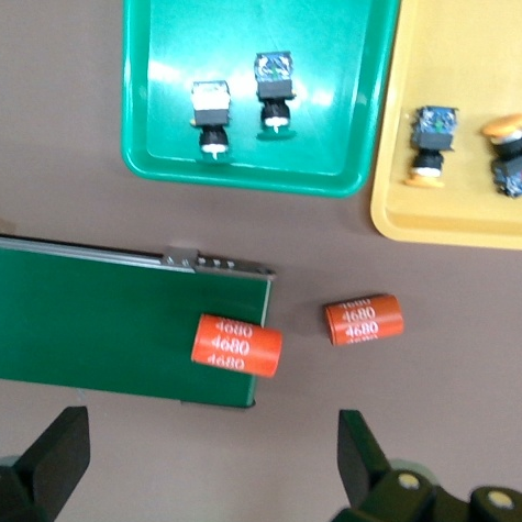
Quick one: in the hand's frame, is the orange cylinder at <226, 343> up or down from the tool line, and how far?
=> down 45 millimeters
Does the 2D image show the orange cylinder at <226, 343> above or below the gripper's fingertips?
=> above
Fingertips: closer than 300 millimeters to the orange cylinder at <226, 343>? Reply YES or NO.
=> YES
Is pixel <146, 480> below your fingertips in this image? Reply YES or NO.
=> YES
